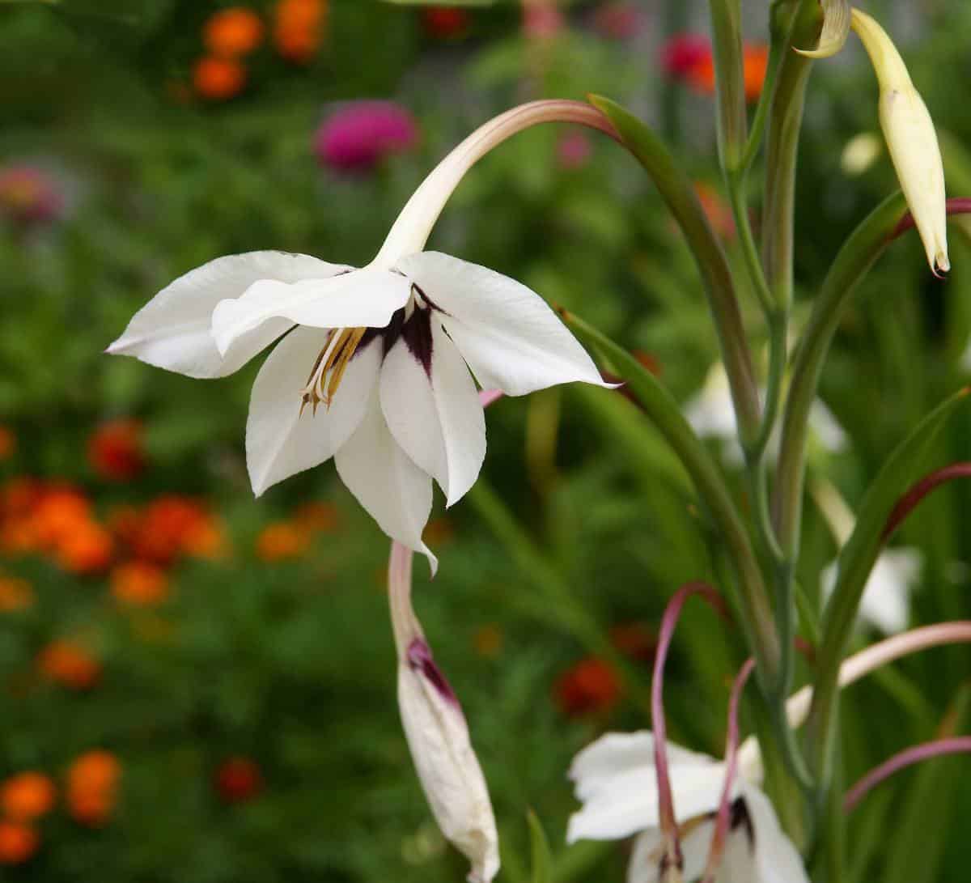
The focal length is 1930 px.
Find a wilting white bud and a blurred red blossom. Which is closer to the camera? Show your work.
Wilting white bud: at (909, 139), depth ≈ 31.9 cm
Blurred red blossom: at (364, 135), depth ≈ 116.9 cm
Depths: 31.9 < 116.9
Closer: wilting white bud
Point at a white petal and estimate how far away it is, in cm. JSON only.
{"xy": [195, 304], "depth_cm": 32.0}
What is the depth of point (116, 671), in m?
0.902
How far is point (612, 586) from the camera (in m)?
1.014
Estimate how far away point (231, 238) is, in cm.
122.3
